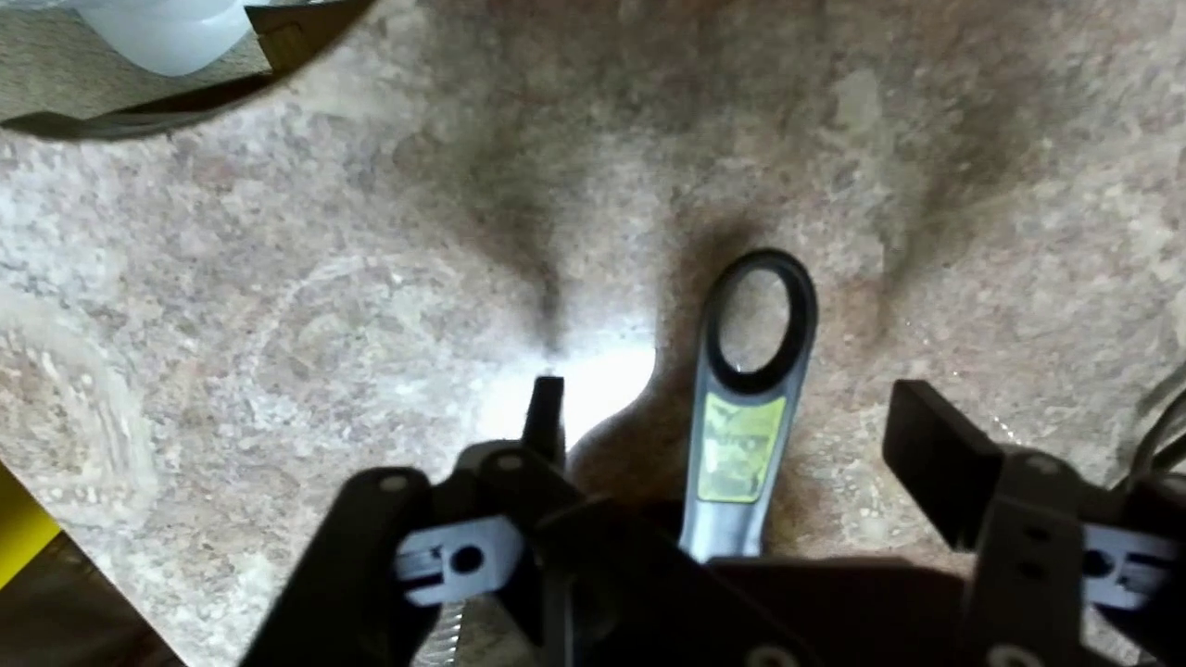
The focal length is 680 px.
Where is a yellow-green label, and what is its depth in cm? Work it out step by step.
Location: (738, 424)
Edge pixels: (702, 445), (772, 452)
Apparent size = sqrt((772 - 702)^2 + (452 - 445)^2) = 70 px
Physical size: about 1.5 cm
Depth = focal length * physical size / apparent size = 680 * 1.5 / 70 = 14.6 cm
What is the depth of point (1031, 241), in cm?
16.5
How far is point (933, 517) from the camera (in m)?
0.139
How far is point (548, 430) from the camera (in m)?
0.132
